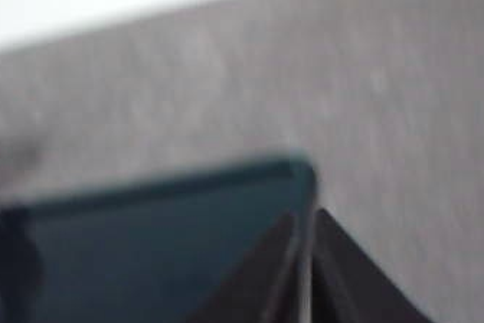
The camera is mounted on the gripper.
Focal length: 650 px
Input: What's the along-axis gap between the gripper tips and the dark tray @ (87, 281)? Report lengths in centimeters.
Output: Approx. 21.1 centimeters.
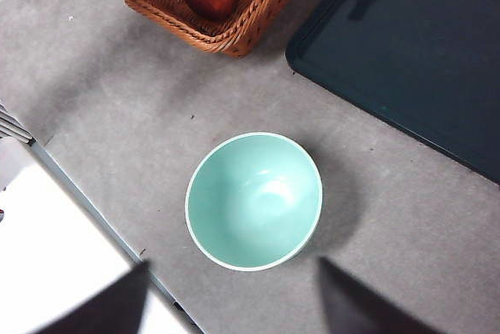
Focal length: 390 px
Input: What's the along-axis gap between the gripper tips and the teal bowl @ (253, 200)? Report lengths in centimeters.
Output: Approx. 23.6 centimeters.
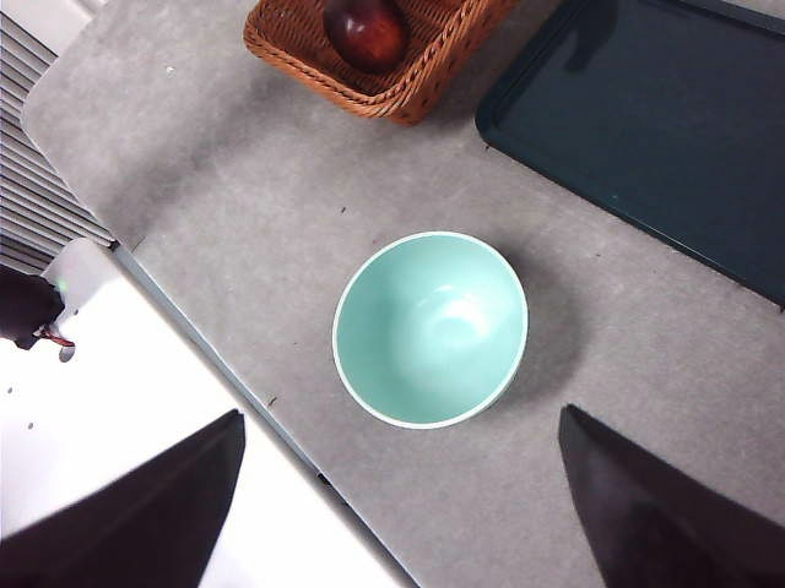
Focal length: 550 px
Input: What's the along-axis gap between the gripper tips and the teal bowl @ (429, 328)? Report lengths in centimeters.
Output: Approx. 23.6 centimeters.
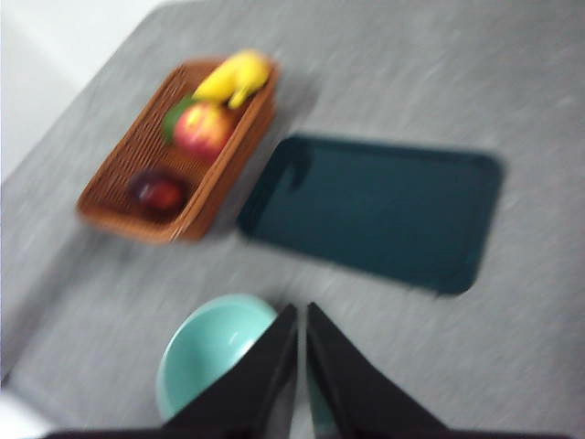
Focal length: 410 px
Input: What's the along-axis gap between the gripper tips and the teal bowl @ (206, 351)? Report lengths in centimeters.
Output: Approx. 21.6 centimeters.
